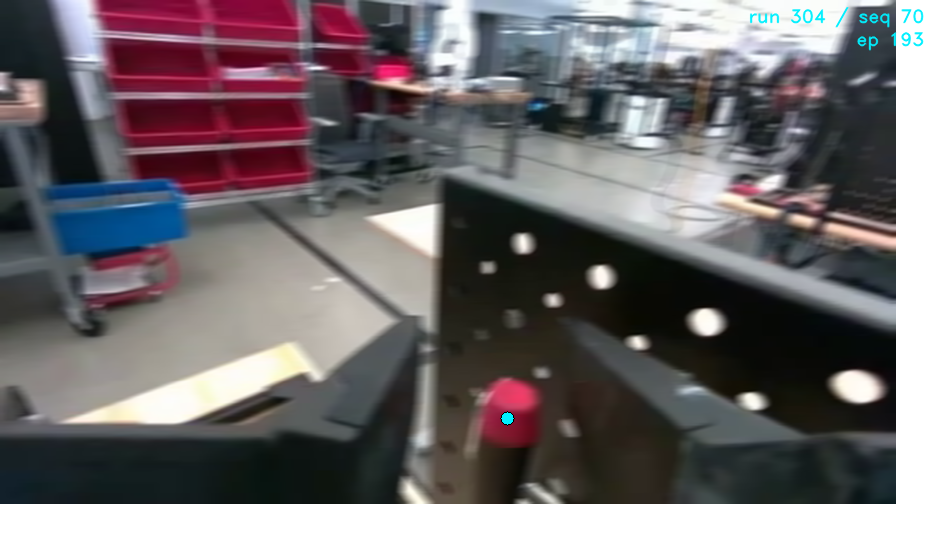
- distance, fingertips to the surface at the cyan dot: 2 cm
